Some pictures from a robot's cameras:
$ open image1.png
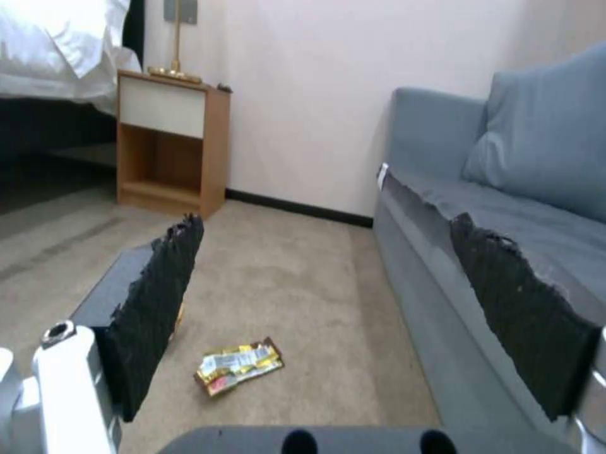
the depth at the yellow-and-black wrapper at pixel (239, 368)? 24.9 inches
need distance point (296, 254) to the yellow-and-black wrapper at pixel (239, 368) 23.8 inches
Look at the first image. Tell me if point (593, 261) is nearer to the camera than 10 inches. nope
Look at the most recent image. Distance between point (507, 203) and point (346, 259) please 22.9 inches
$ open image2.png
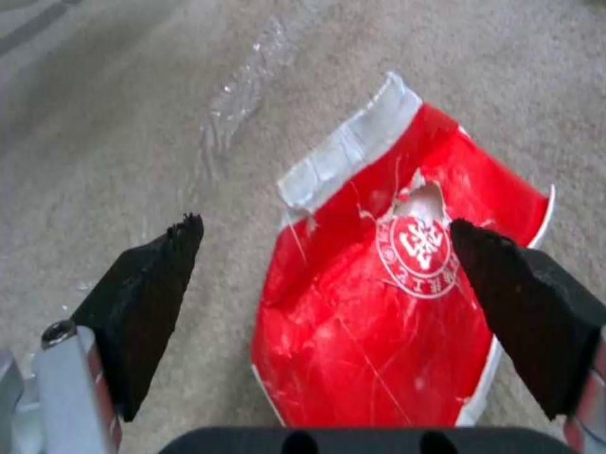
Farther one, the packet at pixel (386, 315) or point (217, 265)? point (217, 265)
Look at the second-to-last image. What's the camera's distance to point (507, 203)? 34.5 inches
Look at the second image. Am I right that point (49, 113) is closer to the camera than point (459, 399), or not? nope
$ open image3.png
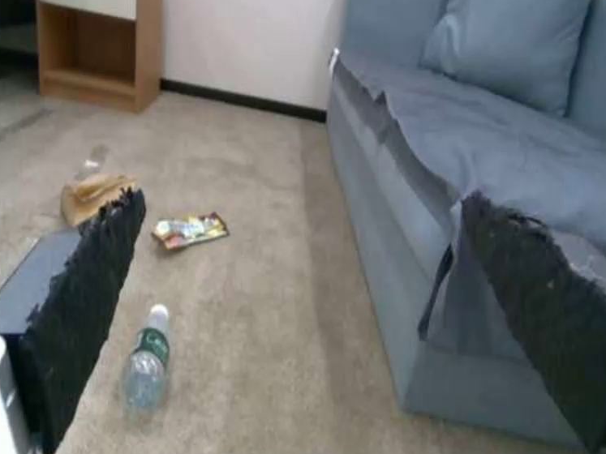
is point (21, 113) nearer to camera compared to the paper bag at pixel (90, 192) nope
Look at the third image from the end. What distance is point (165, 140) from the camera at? 63.2 inches
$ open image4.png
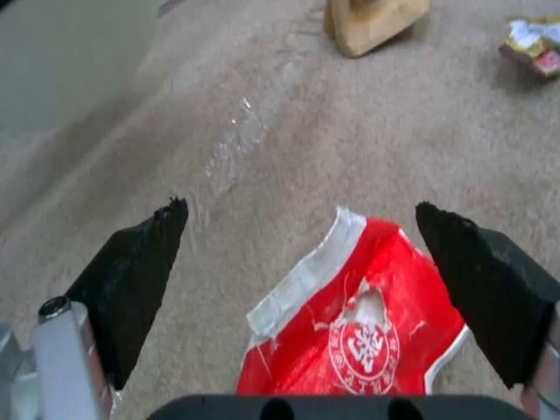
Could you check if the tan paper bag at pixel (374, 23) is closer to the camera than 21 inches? yep
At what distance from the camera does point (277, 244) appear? 9.4 inches
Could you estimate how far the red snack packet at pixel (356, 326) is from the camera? 6.1 inches
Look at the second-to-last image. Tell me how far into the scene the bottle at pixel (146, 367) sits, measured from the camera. 20.6 inches
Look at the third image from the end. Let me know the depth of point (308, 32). 12.6 inches
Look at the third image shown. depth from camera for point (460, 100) 40.0 inches
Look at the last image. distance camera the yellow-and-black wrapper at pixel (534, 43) 12.1 inches
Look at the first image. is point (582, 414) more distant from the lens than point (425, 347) nope
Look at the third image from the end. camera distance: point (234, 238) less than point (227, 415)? nope
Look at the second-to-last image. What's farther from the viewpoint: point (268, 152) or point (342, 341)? point (268, 152)
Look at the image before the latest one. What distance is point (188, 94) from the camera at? 74.5 inches
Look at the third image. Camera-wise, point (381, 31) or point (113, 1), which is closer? point (113, 1)
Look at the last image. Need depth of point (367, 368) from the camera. 5.7 inches
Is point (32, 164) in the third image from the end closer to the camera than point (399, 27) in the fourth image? yep
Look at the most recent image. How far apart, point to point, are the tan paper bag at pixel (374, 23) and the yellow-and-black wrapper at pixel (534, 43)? 7.0 inches
